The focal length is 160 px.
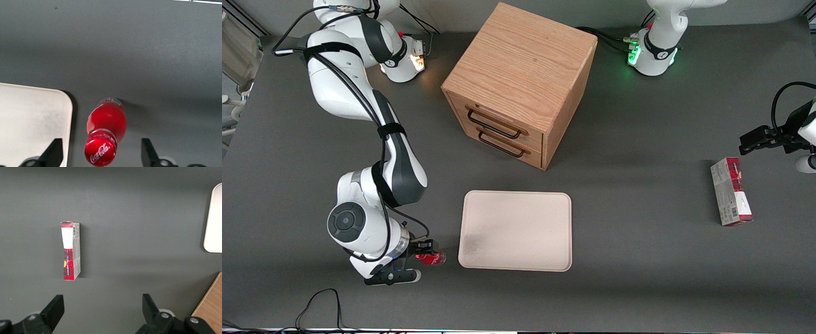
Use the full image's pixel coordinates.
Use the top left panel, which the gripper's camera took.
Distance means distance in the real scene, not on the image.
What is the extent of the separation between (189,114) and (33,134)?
0.994 feet

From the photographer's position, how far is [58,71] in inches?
12.27

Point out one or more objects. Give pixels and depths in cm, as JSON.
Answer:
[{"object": "tray", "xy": [19, 125], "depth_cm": 31.6}, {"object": "coke bottle", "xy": [104, 132], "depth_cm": 14.1}]

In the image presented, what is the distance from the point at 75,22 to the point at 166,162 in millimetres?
284

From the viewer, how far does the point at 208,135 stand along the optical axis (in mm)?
311

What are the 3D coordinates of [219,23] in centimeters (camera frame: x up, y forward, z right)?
(11.1, 30.3, 20.1)

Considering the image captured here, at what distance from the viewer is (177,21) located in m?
0.304

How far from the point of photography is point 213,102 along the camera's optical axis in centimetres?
30.9

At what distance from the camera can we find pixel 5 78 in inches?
12.36

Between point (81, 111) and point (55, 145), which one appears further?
point (81, 111)

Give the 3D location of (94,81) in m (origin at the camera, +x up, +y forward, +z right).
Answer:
(0.004, 0.311, -0.032)

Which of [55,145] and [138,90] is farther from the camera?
[138,90]

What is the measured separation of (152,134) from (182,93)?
0.097m

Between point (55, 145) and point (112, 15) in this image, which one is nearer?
point (55, 145)

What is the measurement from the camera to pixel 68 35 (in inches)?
12.18

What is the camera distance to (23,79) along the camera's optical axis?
0.313m

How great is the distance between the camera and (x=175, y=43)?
1.004ft

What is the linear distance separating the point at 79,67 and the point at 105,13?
112mm
